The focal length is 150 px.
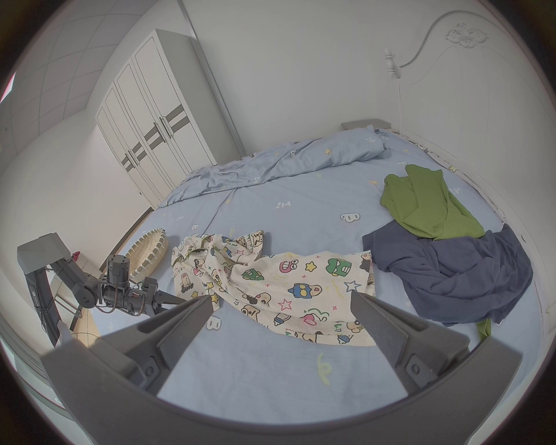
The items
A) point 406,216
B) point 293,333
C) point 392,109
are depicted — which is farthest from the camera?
point 392,109

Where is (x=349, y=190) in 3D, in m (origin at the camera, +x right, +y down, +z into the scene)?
(0.244, -0.110, 0.472)

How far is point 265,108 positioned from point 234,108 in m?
0.34

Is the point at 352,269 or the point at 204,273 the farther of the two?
the point at 204,273

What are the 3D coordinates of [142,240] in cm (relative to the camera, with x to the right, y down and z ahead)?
(-65.9, 8.3, 57.7)

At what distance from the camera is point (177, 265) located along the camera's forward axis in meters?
0.42

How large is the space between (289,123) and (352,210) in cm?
142.1

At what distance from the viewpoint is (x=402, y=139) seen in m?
0.65

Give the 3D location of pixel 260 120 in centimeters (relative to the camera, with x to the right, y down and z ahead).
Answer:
(-18.2, -109.7, 142.3)

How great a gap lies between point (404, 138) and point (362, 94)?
0.84 meters

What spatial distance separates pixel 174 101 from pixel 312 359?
1737 millimetres

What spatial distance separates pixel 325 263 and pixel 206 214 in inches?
22.89

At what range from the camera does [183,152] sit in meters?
1.26

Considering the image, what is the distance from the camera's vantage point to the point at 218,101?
50.92 inches

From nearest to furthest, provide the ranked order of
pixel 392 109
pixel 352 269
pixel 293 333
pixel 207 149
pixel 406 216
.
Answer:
1. pixel 293 333
2. pixel 352 269
3. pixel 406 216
4. pixel 392 109
5. pixel 207 149

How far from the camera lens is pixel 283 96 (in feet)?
4.01

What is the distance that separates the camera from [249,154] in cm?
170.2

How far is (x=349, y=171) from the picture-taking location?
1.833ft

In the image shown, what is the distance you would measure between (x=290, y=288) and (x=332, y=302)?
0.273 ft

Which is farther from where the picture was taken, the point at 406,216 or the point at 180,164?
the point at 180,164

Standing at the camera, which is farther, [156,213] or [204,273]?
[156,213]

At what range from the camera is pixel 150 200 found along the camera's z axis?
5.997ft

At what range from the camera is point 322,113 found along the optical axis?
127.1 centimetres
